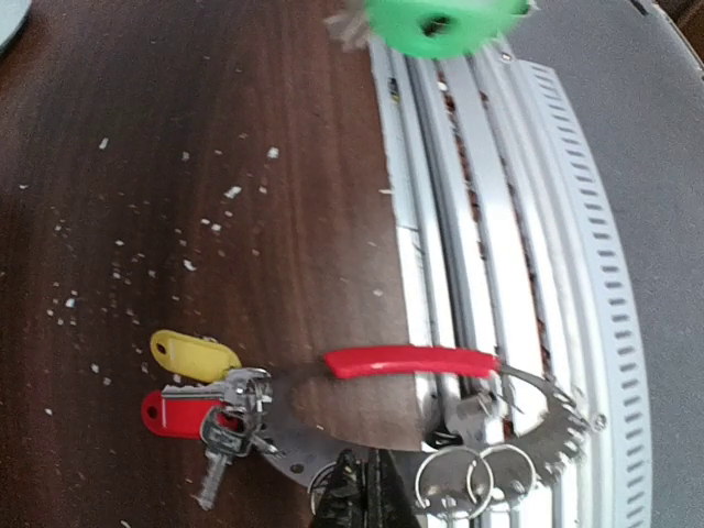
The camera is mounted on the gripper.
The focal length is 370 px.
**At what distance from the camera does the surface at column 458, row 385 appear? (in cm)**
17.7 cm

**At what distance from the camera does the surface at column 477, row 85 appear? (in cm)**
24.4 cm

**At what distance from the camera does the surface at column 573, row 473 appear? (in cm)**
16.7 cm

**At what distance from the camera does the surface at column 520, row 328 appear? (in cm)**
19.0 cm

**At what distance from the camera does the surface at column 142, row 15 appear? (in cm)**
22.7 cm

**At what distance from the camera does the surface at column 662, row 107 appear? (in cm)**
28.8 cm

